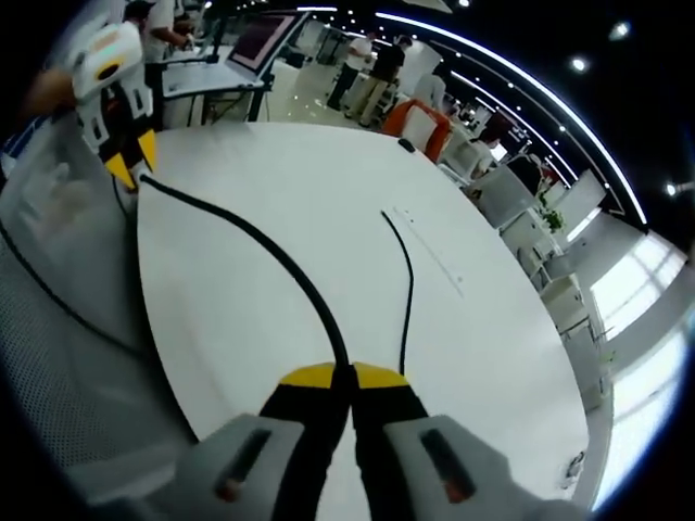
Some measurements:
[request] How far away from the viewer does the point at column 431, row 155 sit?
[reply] Approximately 213.3 centimeters.
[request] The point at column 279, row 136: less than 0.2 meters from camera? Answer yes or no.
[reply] No.
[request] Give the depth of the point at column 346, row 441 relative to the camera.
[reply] Approximately 22.8 centimeters.
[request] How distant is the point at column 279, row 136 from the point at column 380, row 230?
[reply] Approximately 41.6 centimeters.
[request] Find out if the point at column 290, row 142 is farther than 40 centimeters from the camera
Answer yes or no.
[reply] Yes.
